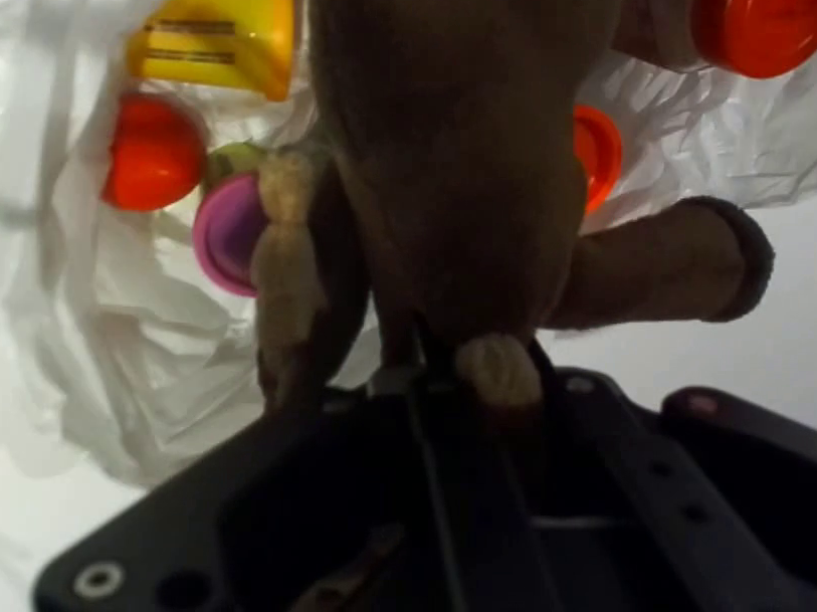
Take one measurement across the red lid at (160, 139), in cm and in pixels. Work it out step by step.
True span ≈ 4.0 cm
Opposite edges: (149, 211), (167, 100)
Span in the image = √((167 - 149)² + (211 - 100)²) = 112 px
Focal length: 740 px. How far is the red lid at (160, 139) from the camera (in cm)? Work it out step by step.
Depth = focal length × true span / span in the image = 740 × 4.0 / 112 = 26.4 cm
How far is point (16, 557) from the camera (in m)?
0.384
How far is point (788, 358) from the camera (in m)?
0.481
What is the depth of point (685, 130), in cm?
28.0
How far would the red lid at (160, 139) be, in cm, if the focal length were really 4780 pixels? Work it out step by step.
Depth = focal length × true span / span in the image = 4780 × 4.0 / 112 = 170.7 cm
